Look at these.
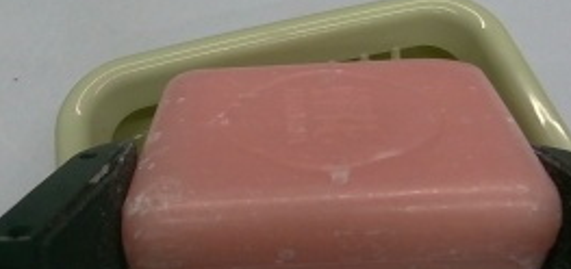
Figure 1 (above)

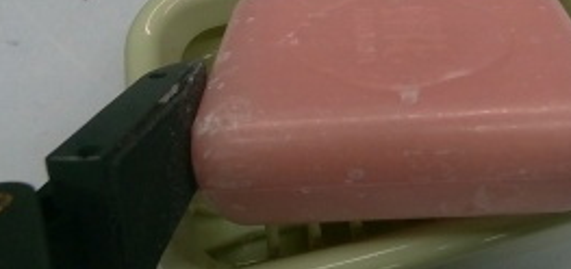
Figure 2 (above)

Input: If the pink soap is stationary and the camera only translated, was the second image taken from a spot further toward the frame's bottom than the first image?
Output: yes
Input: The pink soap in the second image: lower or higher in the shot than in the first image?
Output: higher
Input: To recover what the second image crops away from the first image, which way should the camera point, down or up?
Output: up
